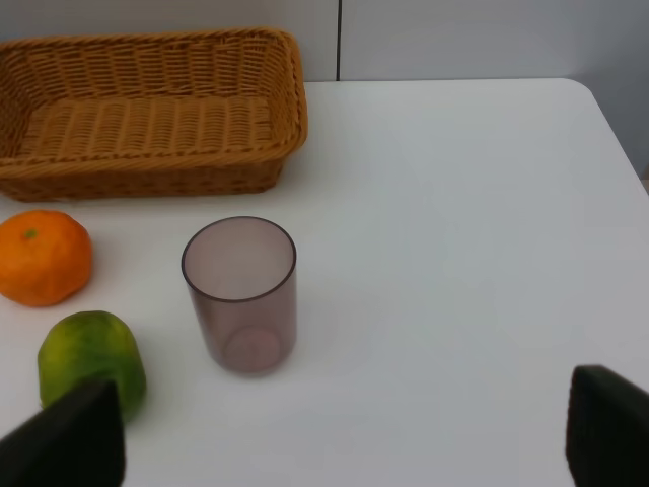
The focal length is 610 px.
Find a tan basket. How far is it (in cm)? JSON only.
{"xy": [193, 112], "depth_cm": 64.9}
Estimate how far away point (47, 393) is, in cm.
36.3
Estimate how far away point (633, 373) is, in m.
0.428
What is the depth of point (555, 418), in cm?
40.4
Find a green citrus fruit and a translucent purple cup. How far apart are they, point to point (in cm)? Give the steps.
Green citrus fruit: pixel (91, 344), depth ≈ 37.4 cm
Translucent purple cup: pixel (239, 261), depth ≈ 40.8 cm
Gap across the image ≈ 9.8 cm
Depth gap = 40.8 − 37.4 = 3.4 cm
Distance = √(gap across the image² + depth gap²) = √(9.8² + 3.4²) = 10.4 cm
